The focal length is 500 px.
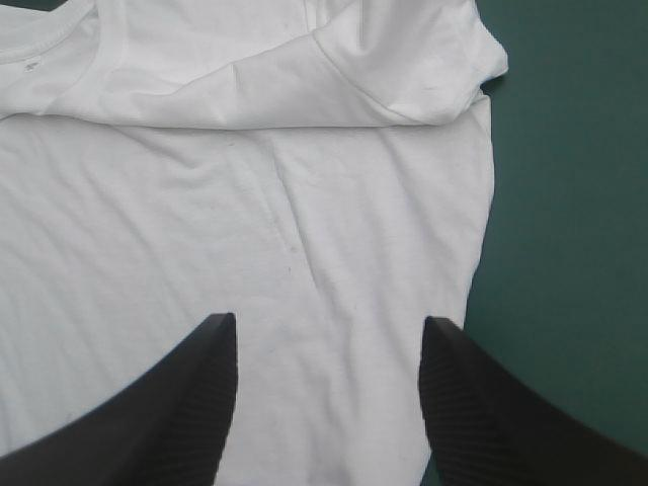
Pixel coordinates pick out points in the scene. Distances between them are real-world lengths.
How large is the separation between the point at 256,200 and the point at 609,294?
24.4 centimetres

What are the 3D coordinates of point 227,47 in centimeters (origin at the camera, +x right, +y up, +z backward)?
(-7.6, 13.6, -39.7)

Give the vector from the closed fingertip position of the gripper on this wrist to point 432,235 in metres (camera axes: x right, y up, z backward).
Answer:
(0.074, 0.021, -0.221)

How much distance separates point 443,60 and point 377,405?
0.792ft

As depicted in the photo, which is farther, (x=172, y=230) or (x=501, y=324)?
(x=172, y=230)

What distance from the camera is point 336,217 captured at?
0.360 metres

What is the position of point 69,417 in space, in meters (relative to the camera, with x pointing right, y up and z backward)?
(-0.189, -0.148, -0.377)

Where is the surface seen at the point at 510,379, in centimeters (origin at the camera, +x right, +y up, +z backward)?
(3.4, -2.9, -9.0)

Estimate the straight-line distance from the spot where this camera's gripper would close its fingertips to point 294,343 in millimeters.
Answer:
236

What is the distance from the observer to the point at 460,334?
10.8 cm

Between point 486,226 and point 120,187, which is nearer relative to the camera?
point 486,226

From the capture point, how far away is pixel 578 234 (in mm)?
324

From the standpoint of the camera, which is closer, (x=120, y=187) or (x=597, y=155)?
(x=597, y=155)

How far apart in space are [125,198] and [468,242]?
26.4cm

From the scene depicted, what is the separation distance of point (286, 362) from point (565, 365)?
0.181m

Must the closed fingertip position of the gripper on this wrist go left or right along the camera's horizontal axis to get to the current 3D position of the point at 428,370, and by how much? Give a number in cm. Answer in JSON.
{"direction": "right", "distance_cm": 2.2}

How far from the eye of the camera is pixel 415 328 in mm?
337

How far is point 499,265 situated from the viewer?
13.05 inches

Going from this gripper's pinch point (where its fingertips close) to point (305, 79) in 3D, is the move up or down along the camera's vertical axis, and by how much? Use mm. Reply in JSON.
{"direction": "up", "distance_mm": 128}

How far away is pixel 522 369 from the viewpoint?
320mm

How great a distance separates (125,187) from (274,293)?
152 mm

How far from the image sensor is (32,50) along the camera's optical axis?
1.440ft

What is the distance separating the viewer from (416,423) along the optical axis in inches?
12.81

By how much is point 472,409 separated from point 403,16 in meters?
0.297

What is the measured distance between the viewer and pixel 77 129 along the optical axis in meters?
0.421
